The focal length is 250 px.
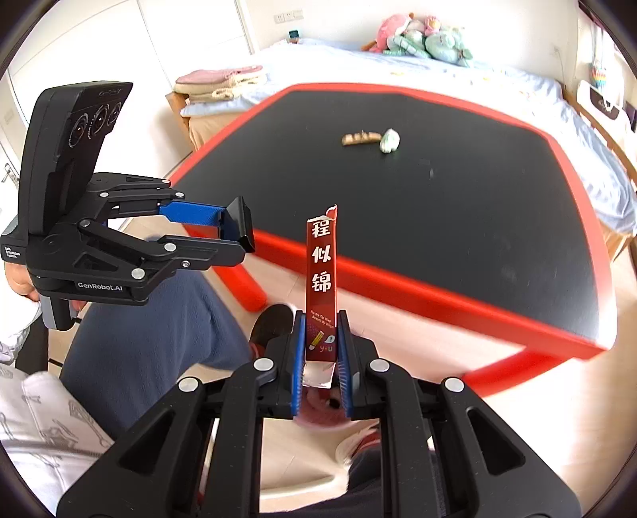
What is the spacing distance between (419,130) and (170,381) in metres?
0.513

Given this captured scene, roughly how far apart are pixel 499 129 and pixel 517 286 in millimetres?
353

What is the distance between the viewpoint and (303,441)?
500 mm

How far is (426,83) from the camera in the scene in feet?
2.133

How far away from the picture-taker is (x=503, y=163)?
0.271 metres

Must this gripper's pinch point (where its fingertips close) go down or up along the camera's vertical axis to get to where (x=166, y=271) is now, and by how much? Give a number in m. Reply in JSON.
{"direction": "up", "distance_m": 0.030}

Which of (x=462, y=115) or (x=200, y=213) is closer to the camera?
(x=200, y=213)

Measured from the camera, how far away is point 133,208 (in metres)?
0.140

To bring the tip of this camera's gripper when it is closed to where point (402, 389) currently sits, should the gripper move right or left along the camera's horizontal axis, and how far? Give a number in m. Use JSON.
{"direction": "right", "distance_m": 0.025}

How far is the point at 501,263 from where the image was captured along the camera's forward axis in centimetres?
19.1

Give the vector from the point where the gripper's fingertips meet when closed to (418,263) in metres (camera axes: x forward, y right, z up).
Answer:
(0.080, 0.089, 0.032)

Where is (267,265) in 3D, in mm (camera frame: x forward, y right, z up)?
(820, -170, -22)

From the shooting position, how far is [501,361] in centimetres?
35.4

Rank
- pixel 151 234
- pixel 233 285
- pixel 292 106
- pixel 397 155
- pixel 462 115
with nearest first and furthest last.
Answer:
pixel 397 155 → pixel 462 115 → pixel 292 106 → pixel 233 285 → pixel 151 234

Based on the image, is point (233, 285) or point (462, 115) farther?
point (233, 285)

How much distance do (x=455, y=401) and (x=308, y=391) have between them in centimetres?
58.1

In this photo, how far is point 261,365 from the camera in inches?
3.06

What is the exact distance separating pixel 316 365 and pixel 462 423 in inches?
2.81

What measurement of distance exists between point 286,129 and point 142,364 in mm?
421

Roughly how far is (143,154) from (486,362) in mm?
1914

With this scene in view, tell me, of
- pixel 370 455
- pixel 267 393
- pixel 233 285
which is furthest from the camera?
pixel 233 285

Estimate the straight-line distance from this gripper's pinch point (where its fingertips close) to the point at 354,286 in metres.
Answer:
0.108

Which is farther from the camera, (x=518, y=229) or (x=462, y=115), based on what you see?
(x=462, y=115)

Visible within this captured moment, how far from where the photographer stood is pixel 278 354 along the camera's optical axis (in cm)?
8.8

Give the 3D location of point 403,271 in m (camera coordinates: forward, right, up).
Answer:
(0.208, 0.075, -0.011)

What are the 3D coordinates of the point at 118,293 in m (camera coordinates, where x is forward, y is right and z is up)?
(0.087, -0.095, -0.017)

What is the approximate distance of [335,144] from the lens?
1.116 feet
